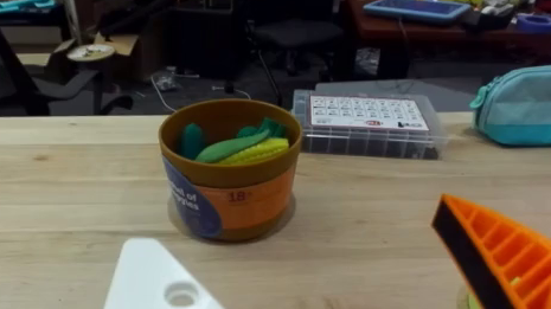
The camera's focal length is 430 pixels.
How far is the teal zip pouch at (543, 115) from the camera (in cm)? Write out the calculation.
True size ≈ 10.2 cm
Edges: (543, 66), (544, 144)
Size in pixels = √((544 − 543)² + (144 − 66)²) = 78 px
Depth = focal length × true size / size in pixels = 430 × 10.2 / 78 = 56.2 cm
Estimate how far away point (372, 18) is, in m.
1.507
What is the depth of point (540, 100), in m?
0.567
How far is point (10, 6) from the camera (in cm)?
289.8
